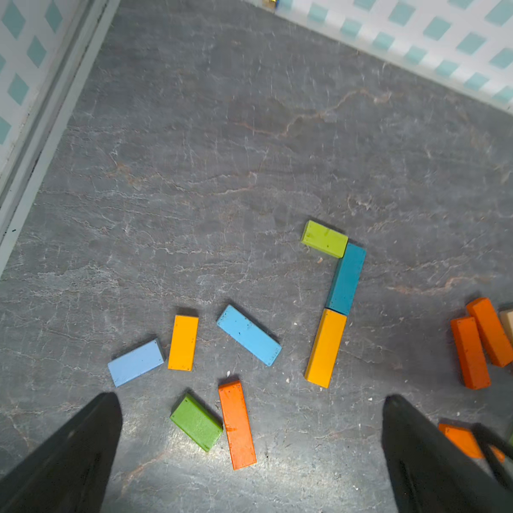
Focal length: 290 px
Find the depth of the blue block at x=232, y=321. around 36.4 cm
What's the forward offset of the yellow block at x=331, y=325 from the fingertips along the tool axis? around 23.5 cm
In the left-right direction, how far is the yellow block at x=331, y=325 from the fingers? right by 11.1 cm
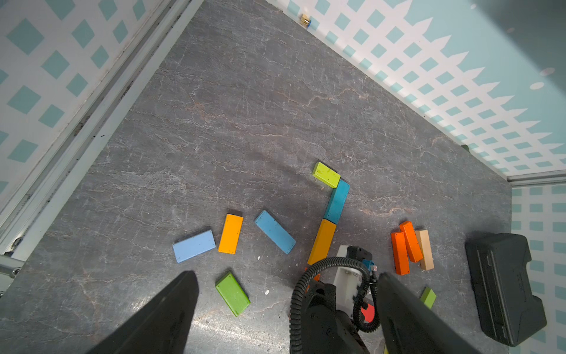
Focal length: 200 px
Find the depth of the yellow block at x=233, y=224. around 34.7 cm
In the left-right direction, how far is the yellow block at x=233, y=224 from the fingers? left by 9.2 cm
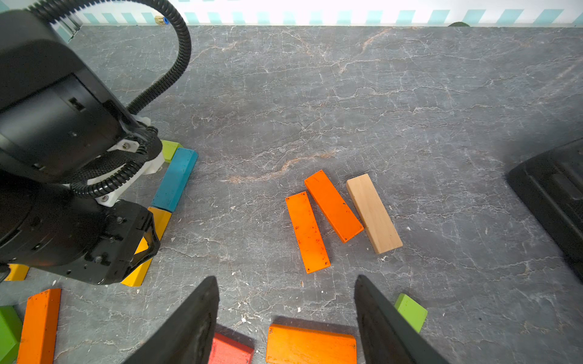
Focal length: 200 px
Find the depth of the green block at x=410, y=308. around 21.1 cm
In the left-right direction, how far is the green block at x=410, y=308 from the fingers? right by 12.7 cm
